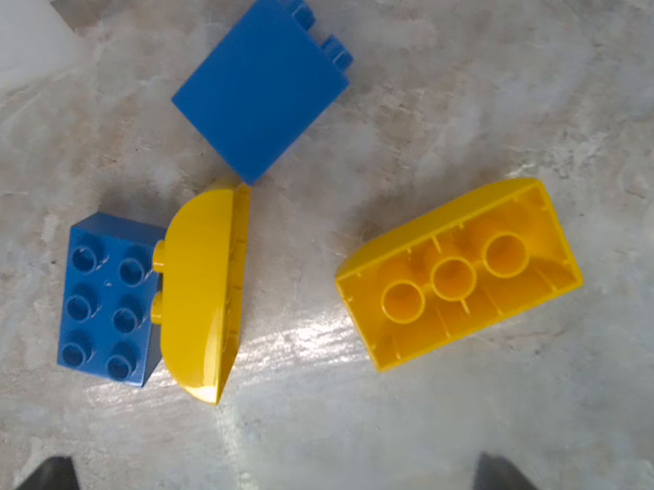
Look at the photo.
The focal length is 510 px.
Guess how far the curved yellow lego at (x=200, y=256) is from the lens. In cm, please. 15.1 cm
Please work out how wide the smooth blue lego at (x=270, y=78) is. In cm, please. 3.8 cm
I'd like the distance from the camera to the smooth blue lego at (x=270, y=78). In cm, please. 13.7 cm
